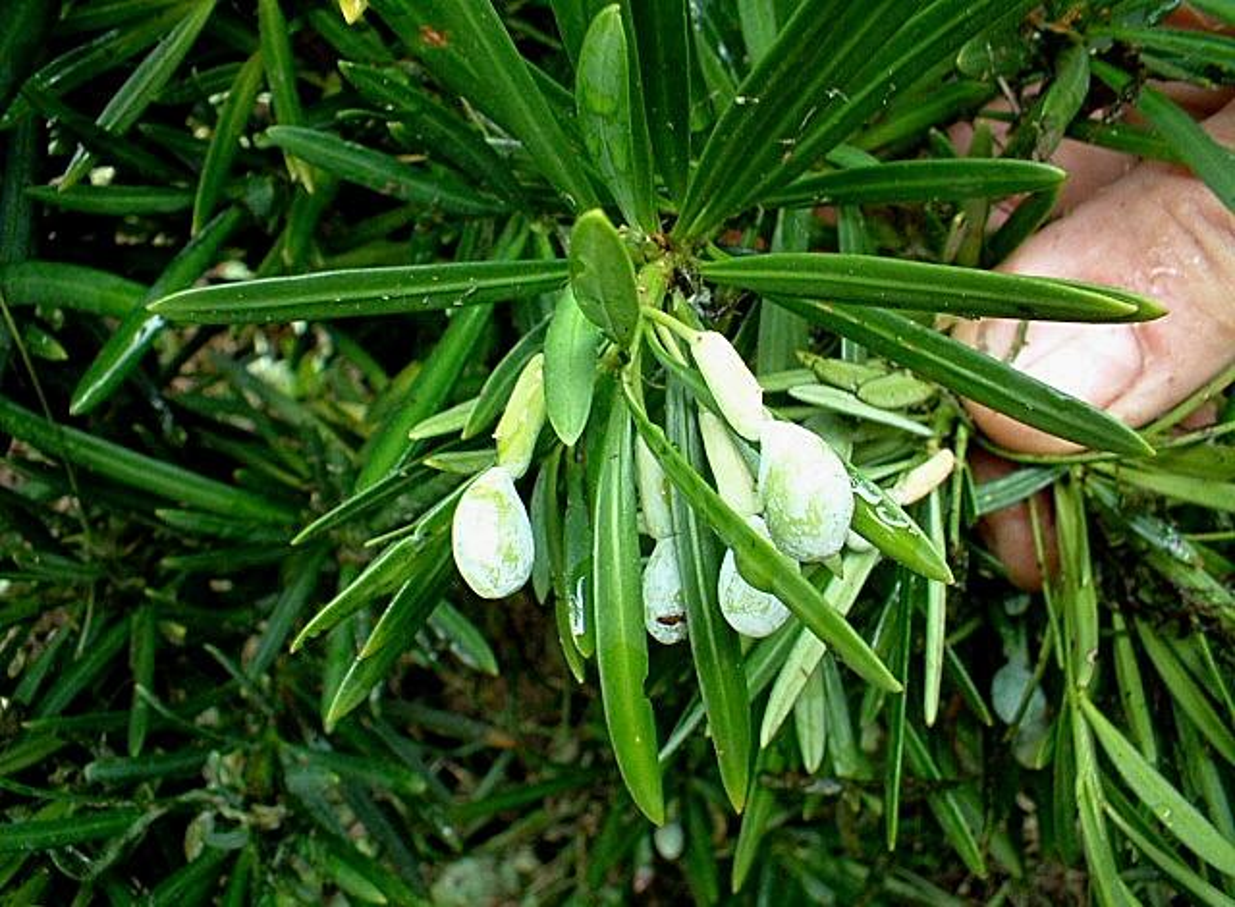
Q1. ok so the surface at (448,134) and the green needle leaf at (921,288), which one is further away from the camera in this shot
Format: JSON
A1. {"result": "surface at (448,134)"}

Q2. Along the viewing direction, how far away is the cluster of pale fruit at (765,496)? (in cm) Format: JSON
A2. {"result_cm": 19.2}

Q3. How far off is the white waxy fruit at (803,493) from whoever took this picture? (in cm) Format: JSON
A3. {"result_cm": 18.8}

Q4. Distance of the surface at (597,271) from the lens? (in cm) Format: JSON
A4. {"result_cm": 19.2}

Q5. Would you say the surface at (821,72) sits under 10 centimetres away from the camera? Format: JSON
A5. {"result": false}

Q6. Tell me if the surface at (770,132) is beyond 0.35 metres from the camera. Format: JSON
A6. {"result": false}

